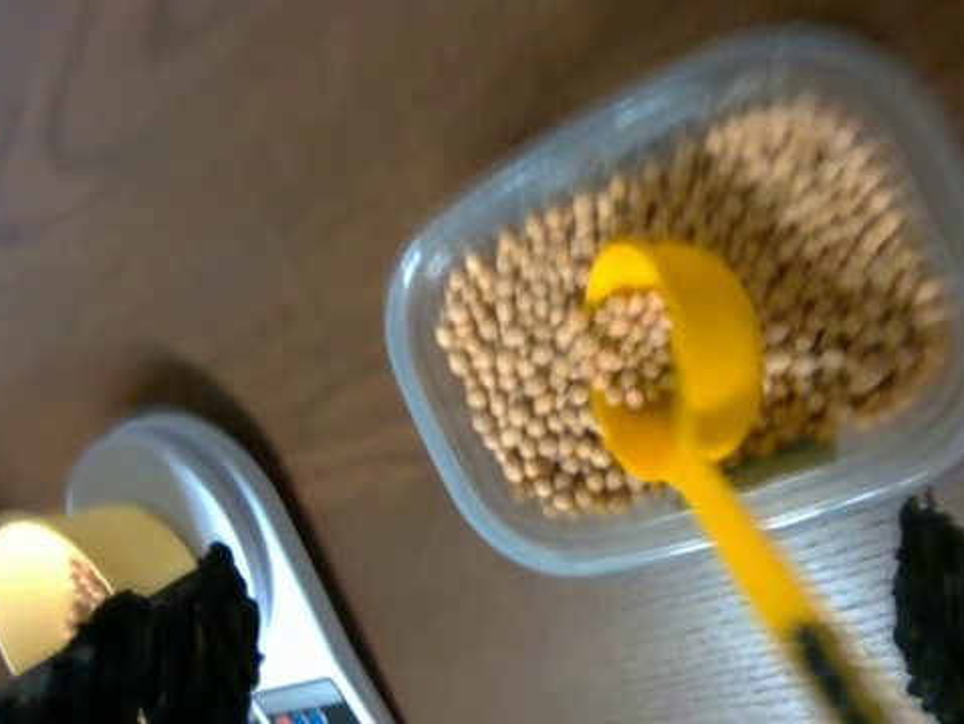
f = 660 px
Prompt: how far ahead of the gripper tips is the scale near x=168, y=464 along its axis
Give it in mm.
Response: Around 196mm

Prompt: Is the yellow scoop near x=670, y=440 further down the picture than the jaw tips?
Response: No

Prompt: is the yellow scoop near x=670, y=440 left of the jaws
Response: No

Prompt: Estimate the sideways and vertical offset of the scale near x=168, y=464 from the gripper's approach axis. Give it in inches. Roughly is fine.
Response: Left: 7in, then down: 4in

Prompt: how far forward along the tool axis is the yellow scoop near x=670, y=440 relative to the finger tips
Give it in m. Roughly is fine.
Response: Around 0.09m

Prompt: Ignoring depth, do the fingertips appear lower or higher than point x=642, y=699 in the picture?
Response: Higher

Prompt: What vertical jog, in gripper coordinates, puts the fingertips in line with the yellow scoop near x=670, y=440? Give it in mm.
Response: Down: 27mm

